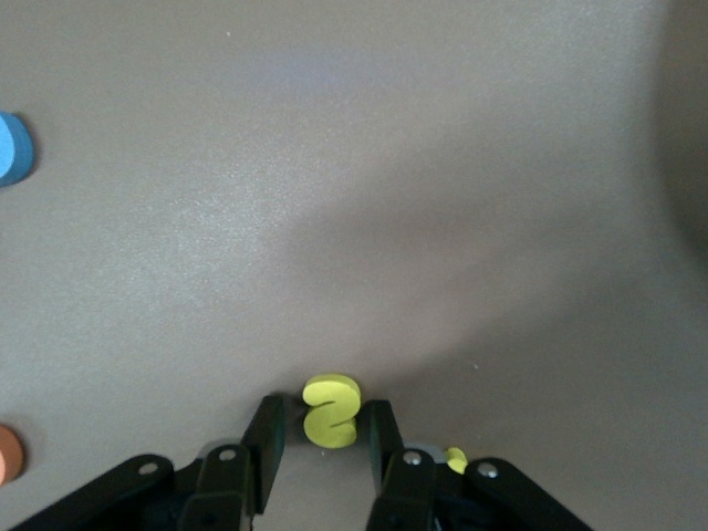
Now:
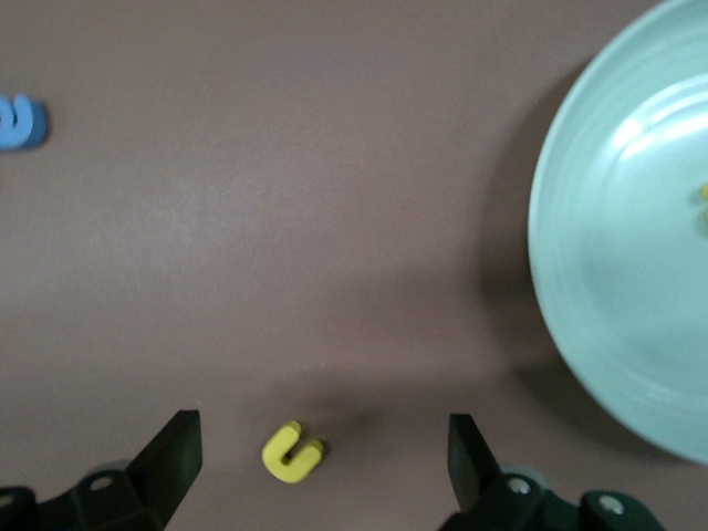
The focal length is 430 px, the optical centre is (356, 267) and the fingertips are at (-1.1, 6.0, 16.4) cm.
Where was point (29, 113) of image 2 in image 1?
[9, 138]
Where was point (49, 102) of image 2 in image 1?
[29, 112]
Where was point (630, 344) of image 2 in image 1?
out of view
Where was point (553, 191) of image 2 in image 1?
out of view
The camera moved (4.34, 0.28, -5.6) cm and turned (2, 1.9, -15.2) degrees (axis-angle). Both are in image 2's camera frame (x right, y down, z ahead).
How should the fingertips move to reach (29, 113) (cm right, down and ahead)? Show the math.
Same point in image 1: (9, 138)
Lens distortion: small
With the camera's turn undone = (9, 138) rotated by (-2, -1.9, 15.2) degrees = (35, 62)
Parallax in y = 62 − 113 = -51 px
Pixels from centre = 62 − 267 = -205 px
Depth = (focal length × move down − pixels from centre × move ahead) / parallax = (430 × 0.28 − (-205) × (-5.6)) / (-51) = (120.4 − 1148) / (-51) = -1027.6 / (-51) = 20.1 cm
Right of the camera ≈ -15.5 cm
Down from the camera ≈ -7.3 cm
Offset = (right, down, depth) − fingertips = (-15.5, -7.3, 20.1) − (-1.1, 6.0, 16.4) = (-14.4, -13.3, 3.7) cm
Is that point where the fingertips would close? no
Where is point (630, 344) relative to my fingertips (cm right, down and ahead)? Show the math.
Same point in image 1: out of view, so can't triangulate
Depth ≈ 19.1 cm
Right of the camera ≈ 12.3 cm
Down from the camera ≈ 3.5 cm
Offset = (right, down, depth) − fingertips = (12.3, 3.5, 19.1) − (-1.1, 6.0, 16.4) = (13.4, -2.5, 2.7) cm
Is that point where the fingertips would close? no
